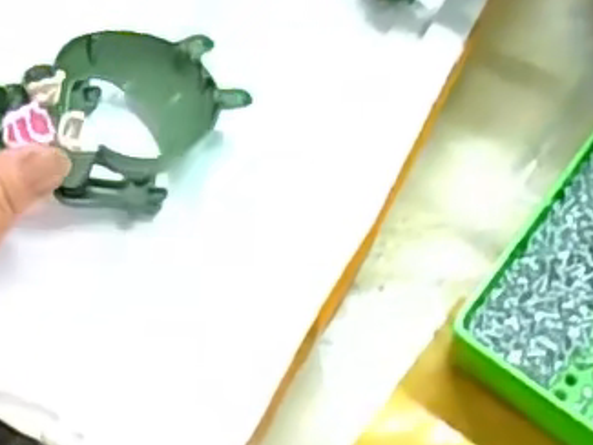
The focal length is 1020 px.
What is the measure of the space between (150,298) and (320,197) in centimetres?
6.8

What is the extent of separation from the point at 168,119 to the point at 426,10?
109 millimetres

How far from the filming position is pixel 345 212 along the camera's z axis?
0.354 metres

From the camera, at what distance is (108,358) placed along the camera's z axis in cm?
33.7

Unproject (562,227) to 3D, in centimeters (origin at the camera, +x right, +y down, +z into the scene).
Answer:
(9.1, 0.1, 35.9)

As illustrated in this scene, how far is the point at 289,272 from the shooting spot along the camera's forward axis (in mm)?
348

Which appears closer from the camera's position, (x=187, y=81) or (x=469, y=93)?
(x=187, y=81)

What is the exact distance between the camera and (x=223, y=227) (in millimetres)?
362

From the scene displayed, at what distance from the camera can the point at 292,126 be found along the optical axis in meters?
0.377

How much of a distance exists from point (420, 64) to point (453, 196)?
54 mm

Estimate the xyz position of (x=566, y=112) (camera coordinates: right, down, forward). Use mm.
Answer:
(106, -44, 408)

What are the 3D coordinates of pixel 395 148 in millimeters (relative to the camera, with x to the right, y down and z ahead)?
(34, -26, 361)

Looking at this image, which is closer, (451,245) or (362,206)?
(362,206)

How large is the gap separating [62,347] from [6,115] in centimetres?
7.9

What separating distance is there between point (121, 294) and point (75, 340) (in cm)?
2.3

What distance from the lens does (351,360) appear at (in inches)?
14.44

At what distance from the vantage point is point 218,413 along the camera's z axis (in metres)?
0.324

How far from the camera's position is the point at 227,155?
14.79 inches

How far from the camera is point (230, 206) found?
0.365 meters

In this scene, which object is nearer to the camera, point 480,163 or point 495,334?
point 495,334

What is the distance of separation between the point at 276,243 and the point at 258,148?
1.59 inches
